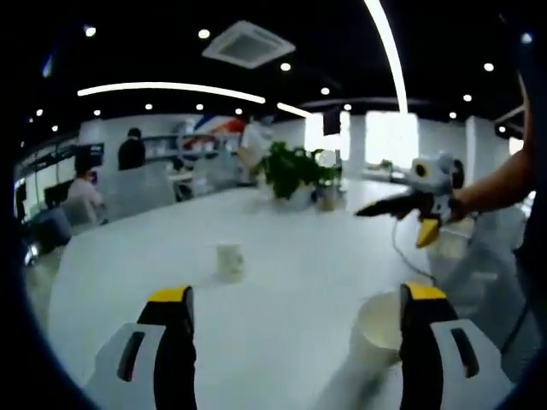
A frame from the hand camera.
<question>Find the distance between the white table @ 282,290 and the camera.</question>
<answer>about 13 in</answer>
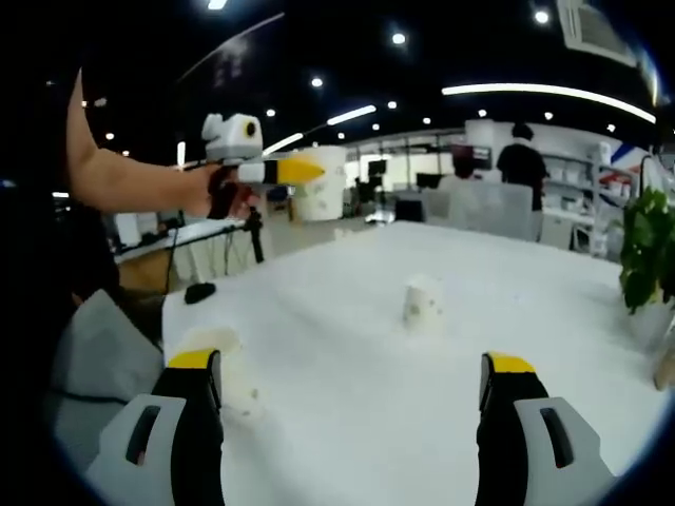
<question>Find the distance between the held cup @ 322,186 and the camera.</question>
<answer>about 9 in</answer>
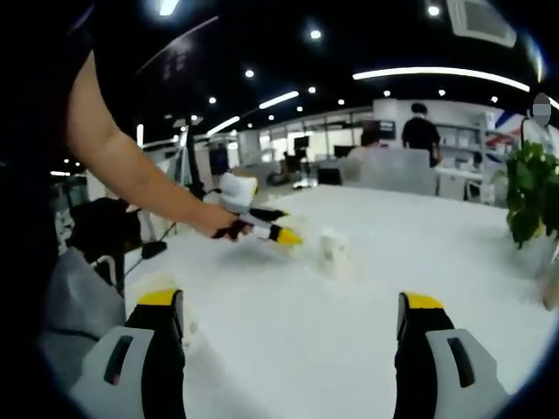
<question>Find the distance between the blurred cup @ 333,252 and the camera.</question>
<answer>about 13 in</answer>
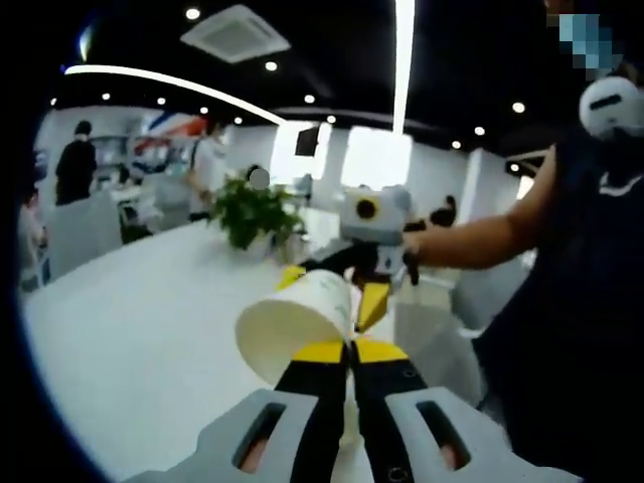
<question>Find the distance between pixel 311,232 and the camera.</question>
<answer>about 51 in</answer>
